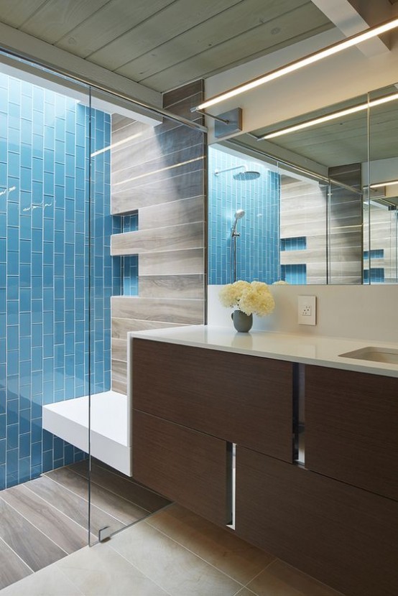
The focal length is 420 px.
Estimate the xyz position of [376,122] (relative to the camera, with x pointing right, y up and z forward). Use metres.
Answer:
(0.74, 0.74, 1.75)

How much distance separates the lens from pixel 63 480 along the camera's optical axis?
8.10ft

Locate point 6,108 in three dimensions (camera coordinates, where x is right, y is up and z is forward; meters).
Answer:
(-1.01, 1.00, 2.20)

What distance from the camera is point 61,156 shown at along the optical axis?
2414mm

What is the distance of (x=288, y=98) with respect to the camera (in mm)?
2016

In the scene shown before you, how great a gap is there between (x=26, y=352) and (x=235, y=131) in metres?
1.66

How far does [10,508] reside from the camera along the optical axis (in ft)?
7.16

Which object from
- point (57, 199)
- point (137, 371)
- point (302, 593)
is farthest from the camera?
point (57, 199)

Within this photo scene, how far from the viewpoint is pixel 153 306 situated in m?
2.46

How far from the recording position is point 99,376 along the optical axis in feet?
6.75

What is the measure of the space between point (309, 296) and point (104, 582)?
147 centimetres

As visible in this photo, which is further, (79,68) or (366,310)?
(79,68)

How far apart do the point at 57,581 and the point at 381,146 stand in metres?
2.20

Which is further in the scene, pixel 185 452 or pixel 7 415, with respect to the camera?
pixel 7 415

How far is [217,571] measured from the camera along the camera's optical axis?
67.2 inches

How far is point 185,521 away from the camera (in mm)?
2072

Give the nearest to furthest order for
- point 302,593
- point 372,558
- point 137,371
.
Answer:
point 372,558
point 302,593
point 137,371

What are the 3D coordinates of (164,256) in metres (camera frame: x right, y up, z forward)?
(-0.20, 0.24, 2.42)

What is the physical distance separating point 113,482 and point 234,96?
7.01 ft

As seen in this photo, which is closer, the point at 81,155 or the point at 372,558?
the point at 372,558

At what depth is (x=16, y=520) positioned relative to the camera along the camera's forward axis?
2104mm

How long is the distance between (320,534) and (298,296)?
101 cm

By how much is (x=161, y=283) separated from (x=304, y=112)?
1.17 m
